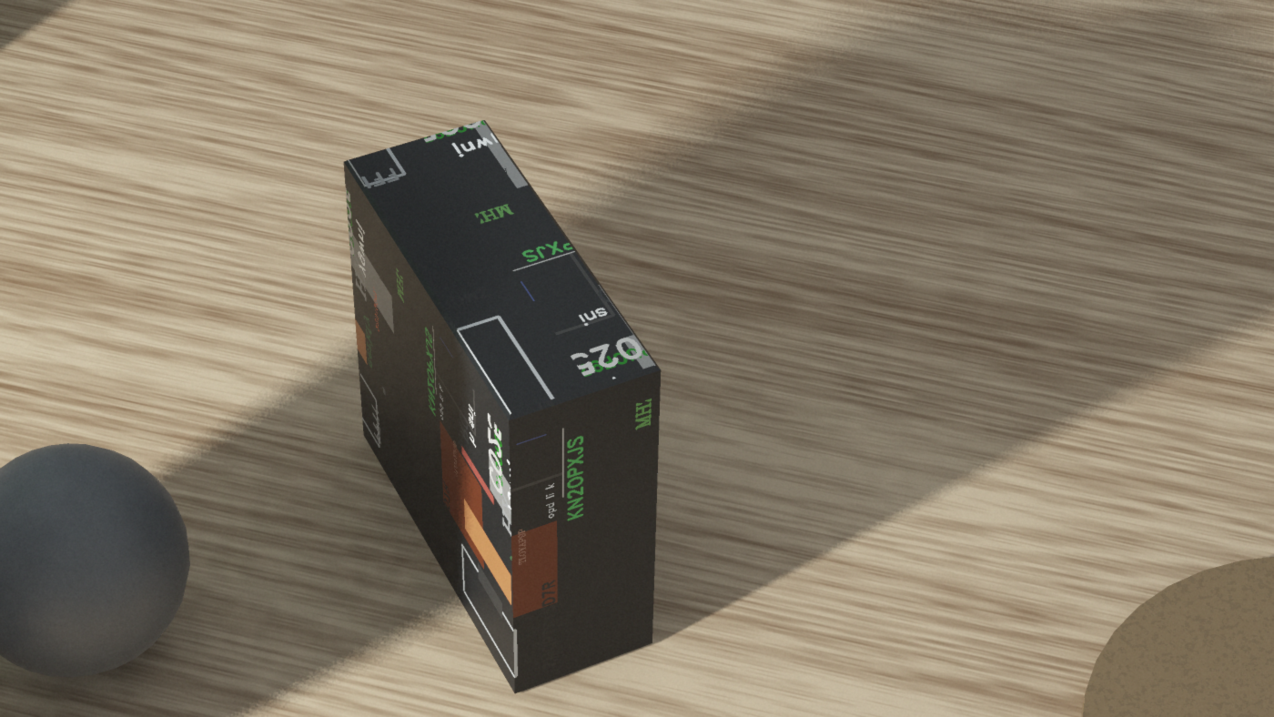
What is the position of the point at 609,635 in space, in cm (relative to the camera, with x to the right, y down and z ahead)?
(-0.5, 5.2, 52.5)

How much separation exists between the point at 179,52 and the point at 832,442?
0.632 feet

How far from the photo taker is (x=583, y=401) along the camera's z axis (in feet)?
1.57

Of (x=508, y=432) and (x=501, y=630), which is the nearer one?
(x=508, y=432)

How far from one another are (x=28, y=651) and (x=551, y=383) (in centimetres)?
10.9

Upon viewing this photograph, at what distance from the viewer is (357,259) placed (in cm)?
53.2

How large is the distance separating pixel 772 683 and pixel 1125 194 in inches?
6.46

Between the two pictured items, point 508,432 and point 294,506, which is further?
point 294,506

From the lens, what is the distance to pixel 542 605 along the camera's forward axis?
510mm

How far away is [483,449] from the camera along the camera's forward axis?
0.49 m

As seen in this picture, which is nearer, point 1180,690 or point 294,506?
point 1180,690

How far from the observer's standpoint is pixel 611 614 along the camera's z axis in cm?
52.1

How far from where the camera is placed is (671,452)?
1.868 ft

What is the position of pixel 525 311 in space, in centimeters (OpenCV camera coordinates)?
(-1.9, -0.8, 49.1)

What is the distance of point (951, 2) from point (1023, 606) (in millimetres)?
191

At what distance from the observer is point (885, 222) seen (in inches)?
24.44

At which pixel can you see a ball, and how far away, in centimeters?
(85, 560), 49.7 centimeters

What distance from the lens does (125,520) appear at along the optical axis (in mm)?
502
